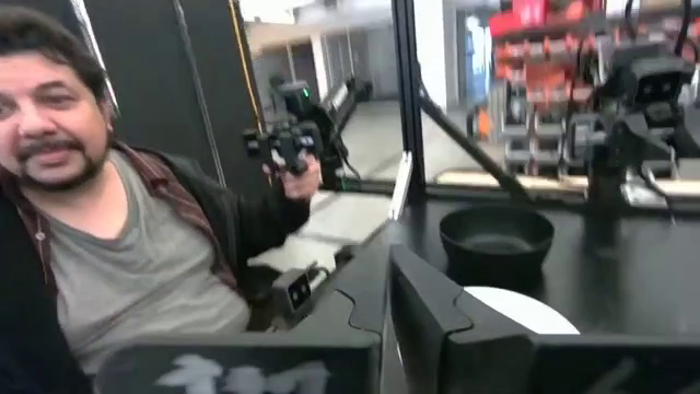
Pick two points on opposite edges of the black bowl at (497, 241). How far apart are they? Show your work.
True size ≈ 13.7 cm
Edge pixels: (441, 239), (547, 253)
Size in pixels = √((547 - 441)² + (253 - 239)²) = 107 px
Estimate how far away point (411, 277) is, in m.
0.081
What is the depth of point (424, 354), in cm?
7.0
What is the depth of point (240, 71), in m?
2.430
